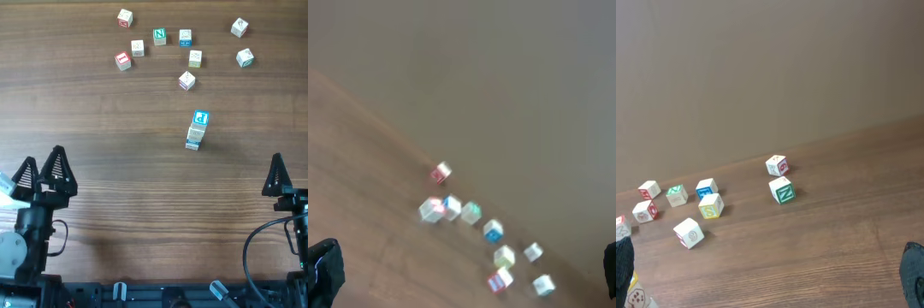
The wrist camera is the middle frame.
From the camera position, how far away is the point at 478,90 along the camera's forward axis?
0.591 metres

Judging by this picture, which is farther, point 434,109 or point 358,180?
point 434,109

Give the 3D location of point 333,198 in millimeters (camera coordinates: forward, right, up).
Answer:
(369, -166, -57)

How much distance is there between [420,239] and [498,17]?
16.65 inches

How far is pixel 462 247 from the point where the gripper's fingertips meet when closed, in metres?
0.418

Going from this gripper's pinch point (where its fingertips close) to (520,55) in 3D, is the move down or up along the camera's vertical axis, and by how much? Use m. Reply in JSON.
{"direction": "up", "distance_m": 0.234}

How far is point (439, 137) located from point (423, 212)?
218 millimetres

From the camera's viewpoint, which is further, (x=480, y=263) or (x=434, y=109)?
(x=434, y=109)

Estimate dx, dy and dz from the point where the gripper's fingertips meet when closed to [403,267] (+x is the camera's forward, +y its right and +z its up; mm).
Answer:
(275, -82, -115)

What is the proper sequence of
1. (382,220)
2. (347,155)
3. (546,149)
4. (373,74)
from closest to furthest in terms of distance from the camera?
(382,220)
(347,155)
(373,74)
(546,149)

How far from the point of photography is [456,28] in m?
0.536

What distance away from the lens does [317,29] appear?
54.5 cm

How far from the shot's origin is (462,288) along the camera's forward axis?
1.376ft

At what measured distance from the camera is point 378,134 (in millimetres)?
553

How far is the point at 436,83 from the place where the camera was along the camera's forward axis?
1.923 ft

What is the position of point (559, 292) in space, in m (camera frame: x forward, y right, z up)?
(0.642, 0.233, -0.329)

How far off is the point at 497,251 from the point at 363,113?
38.3 centimetres

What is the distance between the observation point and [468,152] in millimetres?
660

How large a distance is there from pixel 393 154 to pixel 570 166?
421 mm

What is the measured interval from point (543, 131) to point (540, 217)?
257 millimetres

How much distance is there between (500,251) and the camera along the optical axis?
541 mm

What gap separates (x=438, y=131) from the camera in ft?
2.090

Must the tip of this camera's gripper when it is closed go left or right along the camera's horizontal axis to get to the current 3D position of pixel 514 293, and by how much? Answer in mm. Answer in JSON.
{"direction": "right", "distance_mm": 93}

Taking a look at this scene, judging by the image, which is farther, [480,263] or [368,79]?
[368,79]

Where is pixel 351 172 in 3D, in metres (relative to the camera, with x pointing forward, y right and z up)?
(0.424, -0.164, -0.027)

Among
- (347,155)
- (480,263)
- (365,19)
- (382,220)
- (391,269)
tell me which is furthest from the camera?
(365,19)
